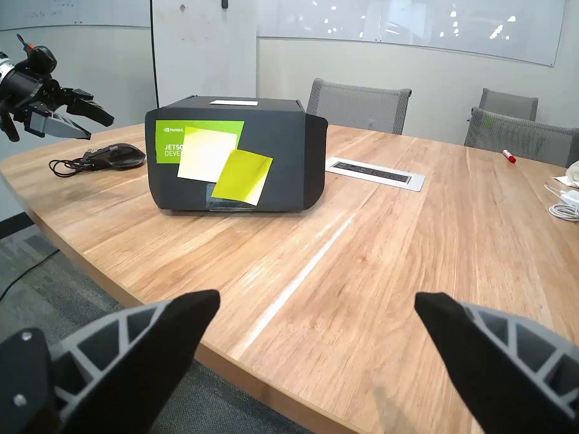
Counting items across the picture from one side, which side, right or left, should you count from for the mouse to be counted before the sticky note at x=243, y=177?
left

In a left-right flipped copy of this picture, which side would the sticky note be on relative to the mouse, right or left?
left

